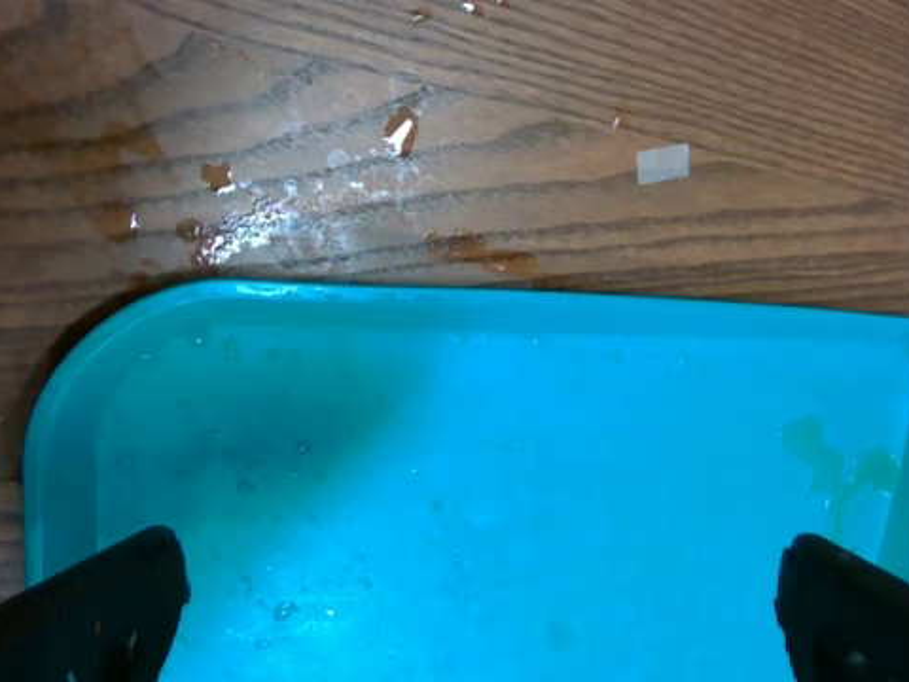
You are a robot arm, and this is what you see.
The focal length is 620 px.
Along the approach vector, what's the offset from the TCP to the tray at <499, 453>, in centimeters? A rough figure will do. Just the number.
11
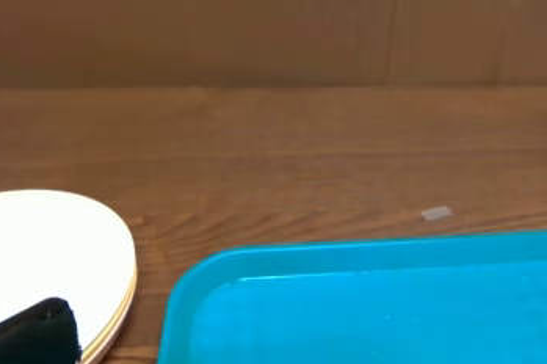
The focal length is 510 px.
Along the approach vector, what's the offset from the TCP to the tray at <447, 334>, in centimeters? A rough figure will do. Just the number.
15
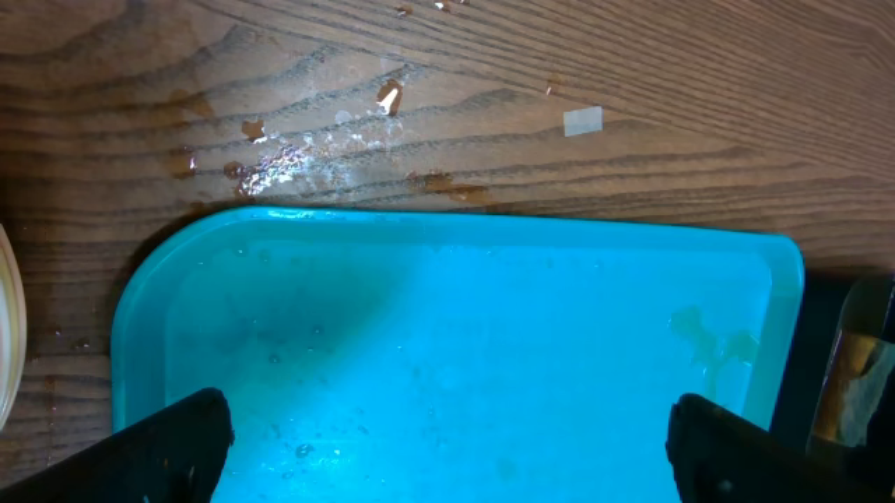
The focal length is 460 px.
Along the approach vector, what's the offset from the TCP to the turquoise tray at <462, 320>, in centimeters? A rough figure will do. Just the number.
11
